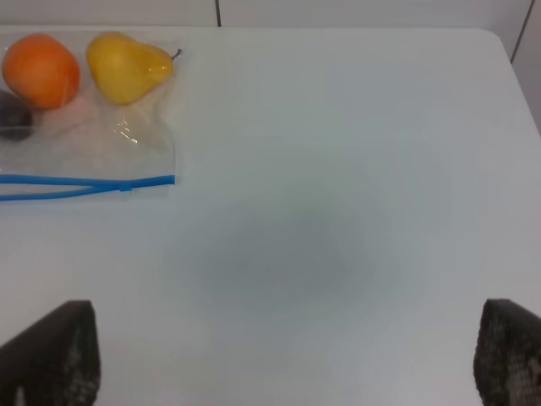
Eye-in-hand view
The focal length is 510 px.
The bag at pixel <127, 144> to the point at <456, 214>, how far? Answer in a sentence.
Going straight from the bag at pixel <127, 144> to the point at <456, 214> covers 13.0 inches.
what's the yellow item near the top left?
A pear, real or toy
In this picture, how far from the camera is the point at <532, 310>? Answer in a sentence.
The point at <532, 310> appears at a camera distance of 15.8 inches.
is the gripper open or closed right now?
Open, fingers wide apart
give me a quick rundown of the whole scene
A mostly bare white tabletop, with a clear plastic bag with blue strips along its edge at the upper left. A few fruit-like items, one of them dark and cut off by the frame, are grouped at the bag. Two dark gripper fingers show at the lower left and right edges.
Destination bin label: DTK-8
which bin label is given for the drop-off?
The destination bin label is DTK-8.
